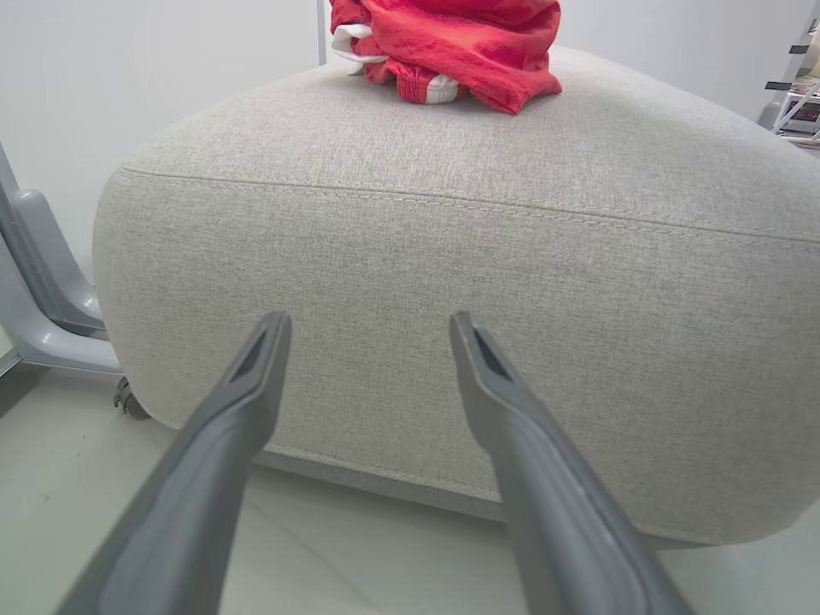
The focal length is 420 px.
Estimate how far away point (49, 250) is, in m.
0.52
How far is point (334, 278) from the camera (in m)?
0.24
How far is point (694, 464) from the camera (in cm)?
24.6
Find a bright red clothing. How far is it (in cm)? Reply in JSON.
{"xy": [468, 33], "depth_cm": 27.4}
